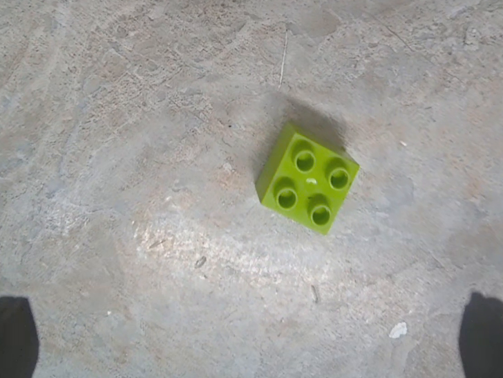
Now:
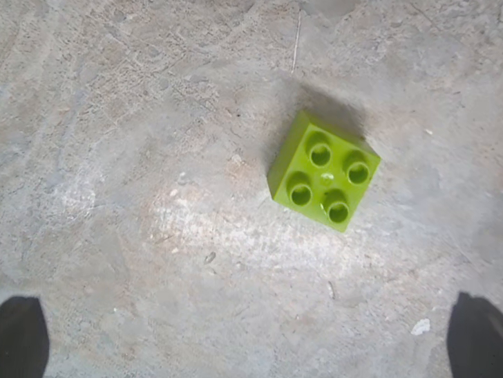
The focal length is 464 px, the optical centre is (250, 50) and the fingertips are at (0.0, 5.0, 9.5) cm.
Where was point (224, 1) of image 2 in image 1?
[218, 20]
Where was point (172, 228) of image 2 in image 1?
[165, 232]
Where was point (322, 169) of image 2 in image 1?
[307, 174]
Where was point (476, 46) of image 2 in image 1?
[444, 65]
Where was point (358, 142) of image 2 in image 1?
[339, 152]
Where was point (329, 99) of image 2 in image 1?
[312, 112]
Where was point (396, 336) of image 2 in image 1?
[375, 339]
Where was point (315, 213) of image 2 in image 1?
[299, 216]
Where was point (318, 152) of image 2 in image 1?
[302, 159]
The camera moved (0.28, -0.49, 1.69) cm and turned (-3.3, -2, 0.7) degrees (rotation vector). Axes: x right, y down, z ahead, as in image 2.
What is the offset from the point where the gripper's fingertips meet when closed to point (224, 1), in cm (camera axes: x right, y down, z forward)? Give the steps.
In image 1: (218, 20)
Lens distortion: small, but non-square pixels can throw off triangulation
Depth by eye ≈ 17.3 cm
Right of the camera = (x - centre x) × depth / focal length = (224 - 250) × 17.3 / 464 = -1.0 cm
Down from the camera = (y - centre y) × depth / focal length = (1 - 50) × 17.3 / 464 = -1.8 cm
From the fingertips = (right, down, depth) - fingertips = (-1.0, -1.8, 17.3) - (0.0, 5.0, 9.5) = (-1.0, -6.8, 7.8) cm
Between the fingers? no
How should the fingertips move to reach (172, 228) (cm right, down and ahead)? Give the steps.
In image 1: (165, 232)
Lens distortion: small
Corrected for the turn = (165, 232) rotated by (3.3, 2, -0.7) degrees = (185, 202)
Disparity in y = 202 - 228 = -26 px
Pixels from centre = 202 - 50 = 152 px
Depth = (focal length × move down - pixels from centre × move ahead) / disparity = (464 × (-0.49) - 152 × 1.69) / (-26) = (-227.36 - 256.88) / (-26) = -484.24 / (-26) = 18.6 cm
Right of the camera ≈ -3.1 cm
Down from the camera ≈ 6.6 cm
From the fingertips = (right, down, depth) - fingertips = (-3.1, 6.6, 18.6) - (0.0, 5.0, 9.5) = (-3.1, 1.6, 9.1) cm
Between the fingers? no
